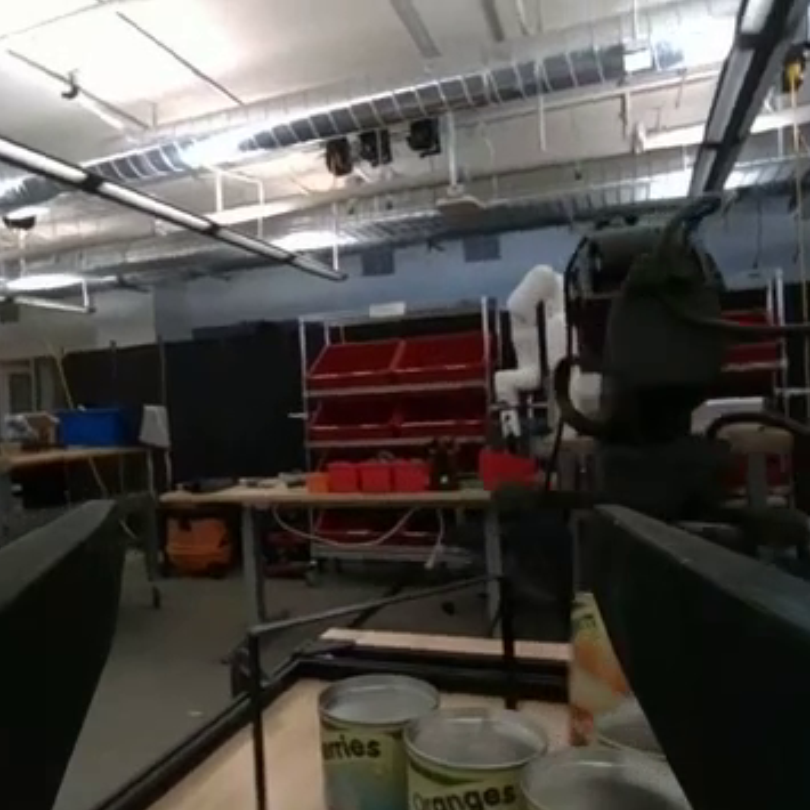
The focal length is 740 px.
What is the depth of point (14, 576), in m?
0.08
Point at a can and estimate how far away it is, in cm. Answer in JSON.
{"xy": [471, 742], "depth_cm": 33.8}
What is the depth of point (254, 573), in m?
3.91
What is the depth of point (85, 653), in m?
0.09
